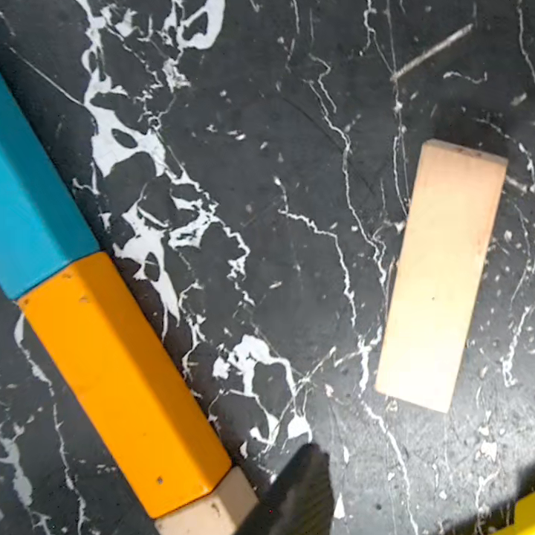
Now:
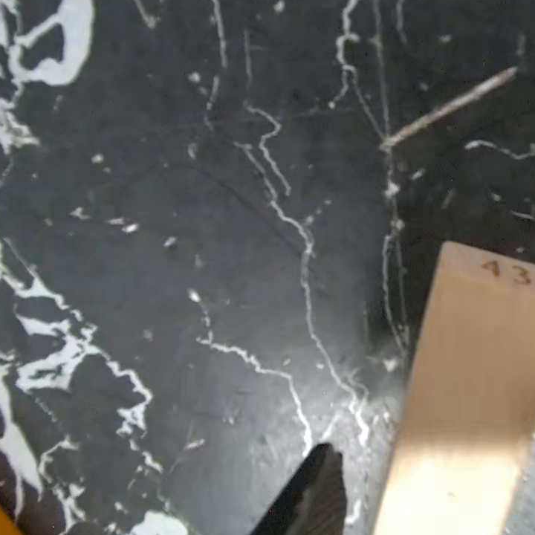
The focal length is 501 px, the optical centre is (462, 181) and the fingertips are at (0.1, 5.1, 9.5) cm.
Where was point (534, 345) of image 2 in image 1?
[482, 193]
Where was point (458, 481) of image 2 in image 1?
[438, 289]
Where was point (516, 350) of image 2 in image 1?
[471, 197]
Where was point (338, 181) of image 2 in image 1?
[365, 102]
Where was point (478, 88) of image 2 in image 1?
[449, 38]
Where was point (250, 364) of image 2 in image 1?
[311, 227]
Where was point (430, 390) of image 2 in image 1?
[418, 224]
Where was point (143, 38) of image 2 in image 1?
[252, 18]
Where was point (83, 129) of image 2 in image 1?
[216, 75]
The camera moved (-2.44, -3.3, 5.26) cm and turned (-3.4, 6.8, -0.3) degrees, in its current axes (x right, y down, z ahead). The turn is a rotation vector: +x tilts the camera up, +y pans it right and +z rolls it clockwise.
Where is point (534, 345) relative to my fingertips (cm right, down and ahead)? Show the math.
In image 1: (482, 193)
Lens distortion: small
Without the rotation = (482, 193) rotated by (3.4, -6.8, 0.3) degrees = (422, 163)
Disparity in y = 163 - 345 = -182 px
Pixels from centre = 163 - 181 = -18 px
Depth = (focal length × move down - pixels from centre × move ahead) / disparity = (501 × (-3.3) - (-18) × 5.26) / (-182) = (-1653.3 - (-94.68)) / (-182) = -1558.62 / (-182) = 8.6 cm
Right of the camera ≈ 1.2 cm
Down from the camera ≈ 2.6 cm
Offset = (right, down, depth) - fingertips = (1.2, 2.6, 8.6) - (0.1, 5.1, 9.5) = (1.1, -2.5, -0.9) cm
Between the fingers? no
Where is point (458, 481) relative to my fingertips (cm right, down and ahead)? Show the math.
In image 1: (438, 289)
Lens distortion: small
Without the rotation = (438, 289) rotated by (3.4, -6.8, 0.3) degrees = (378, 259)
Disparity in y = 259 - 481 = -222 px
Pixels from centre = 259 - 181 = 78 px
Depth = (focal length × move down - pixels from centre × move ahead) / disparity = (501 × (-3.3) - 78 × 5.26) / (-222) = (-1653.3 - 410.28) / (-222) = -2063.58 / (-222) = 9.3 cm
Right of the camera ≈ -0.1 cm
Down from the camera ≈ 5.2 cm
Offset = (right, down, depth) - fingertips = (-0.1, 5.2, 9.3) - (0.1, 5.1, 9.5) = (-0.2, 0.1, -0.2) cm
Between the fingers? yes
